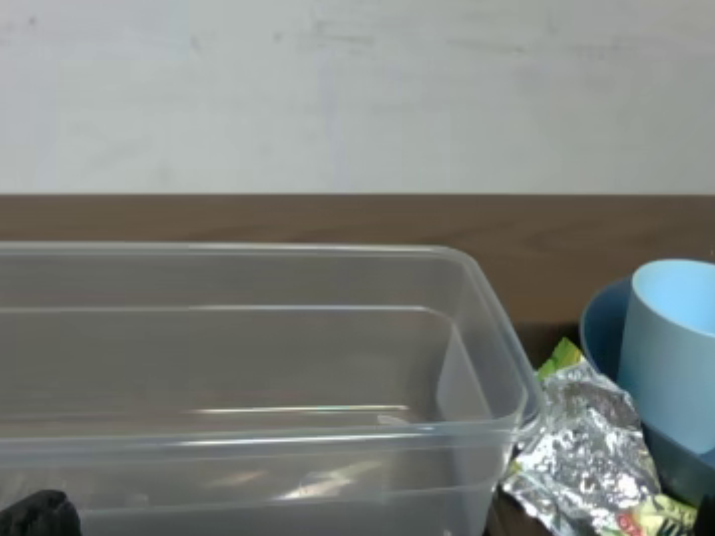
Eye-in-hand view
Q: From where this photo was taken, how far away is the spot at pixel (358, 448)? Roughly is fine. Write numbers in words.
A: twenty-one centimetres
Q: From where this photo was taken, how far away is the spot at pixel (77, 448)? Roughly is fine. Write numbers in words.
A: twenty centimetres
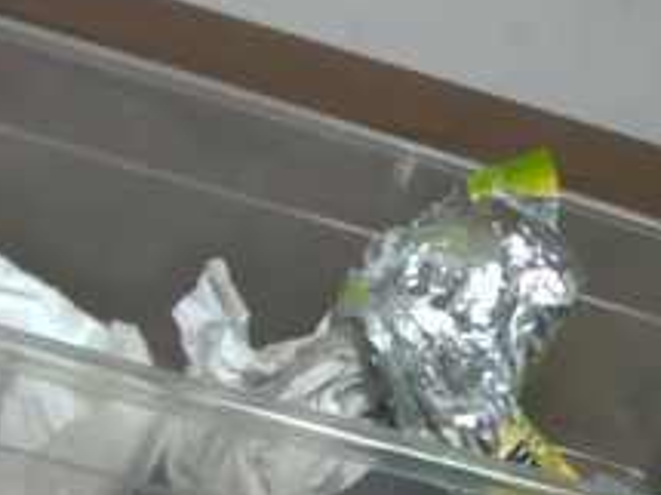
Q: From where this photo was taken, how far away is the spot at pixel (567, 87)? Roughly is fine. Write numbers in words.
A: sixty centimetres
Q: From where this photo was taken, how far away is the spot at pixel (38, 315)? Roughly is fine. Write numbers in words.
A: thirty-three centimetres
